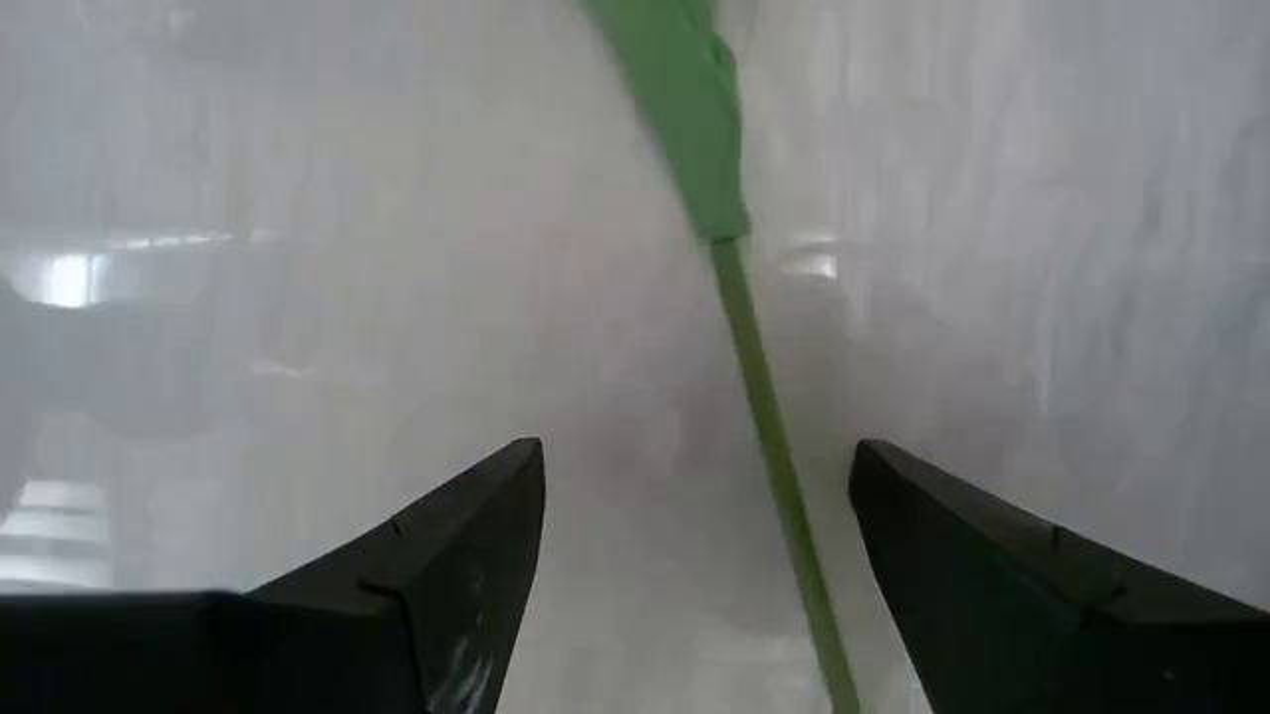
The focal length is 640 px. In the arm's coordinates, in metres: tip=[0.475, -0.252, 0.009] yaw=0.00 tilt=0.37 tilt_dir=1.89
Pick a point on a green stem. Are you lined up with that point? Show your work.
Green stem: at (725, 248)
Where the gripper would land: (704, 468)
Gap right in the picture ≈ 0.004 m
Gap up in the picture ≈ 0.036 m
Picture right, in the arm's axes = (cos(yaw), sin(yaw)) = (cos(0.00), sin(0.00)) = (1.000, 0.000)
Picture up, in the arm's axes = (-sin(yaw), cos(yaw)) = (0.000, 1.000)
Move = gap right × picture right + gap up × picture up = 0.004 × (1.000, 0.000) + 0.036 × (0.000, 1.000) = (0.004, 0.036) m
Target = tip + move = (0.475, -0.252) + (0.004, 0.036) = (0.479, -0.216) m
Length of the move = √(0.004² + 0.036²) = 0.036 m
Lined up (within 0.02 m)? 0.036 ≥ 0.02, so no
